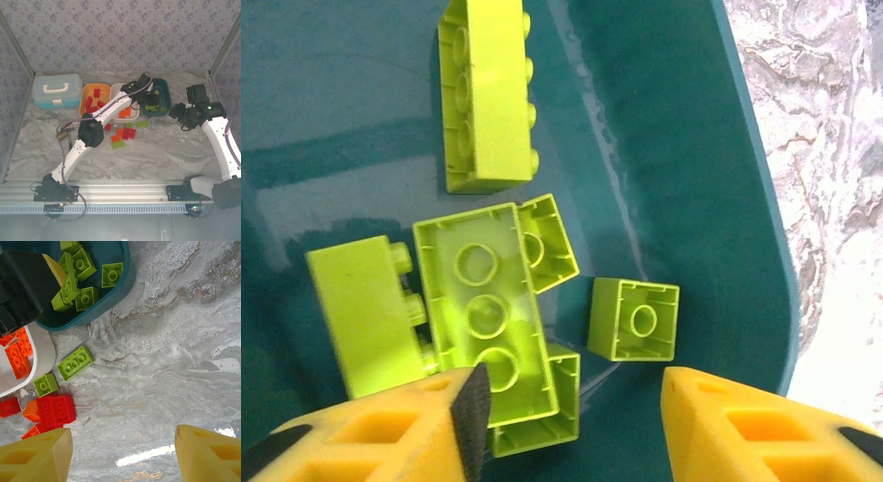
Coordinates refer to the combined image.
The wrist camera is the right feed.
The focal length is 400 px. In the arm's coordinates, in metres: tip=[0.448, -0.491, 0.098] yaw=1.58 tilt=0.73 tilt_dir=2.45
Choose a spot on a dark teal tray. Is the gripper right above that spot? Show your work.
Dark teal tray: at (673, 151)
Going straight down, the gripper lands at: (508, 358)
Offset right in the image: about 0.065 m
Offset up in the image: about 0.076 m
Image right, in the arm's axes = (cos(yaw), sin(yaw)) = (cos(1.58), sin(1.58)) = (-0.009, 1.000)
Image up, in the arm's axes = (-sin(yaw), cos(yaw)) = (-1.000, -0.009)
Move = offset right * image right + offset up * image up = 0.065 * (-0.009, 1.000) + 0.076 * (-1.000, -0.009) = (-0.077, 0.064) m
Target = tip + move = (0.448, -0.491) + (-0.077, 0.064) = (0.371, -0.427) m
Distance to move = sqrt((-0.077)^2 + 0.064^2) = 0.100 m
Lined up (within 0.02 m)? 0.100 >= 0.02, so no
